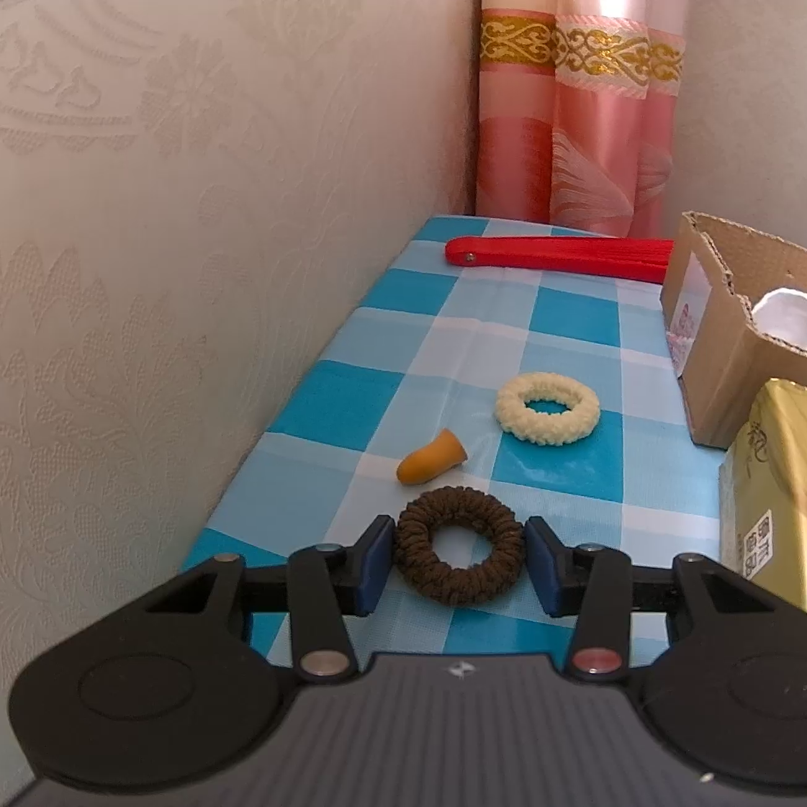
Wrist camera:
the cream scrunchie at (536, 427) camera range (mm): 197
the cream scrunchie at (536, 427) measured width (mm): 47
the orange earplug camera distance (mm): 182
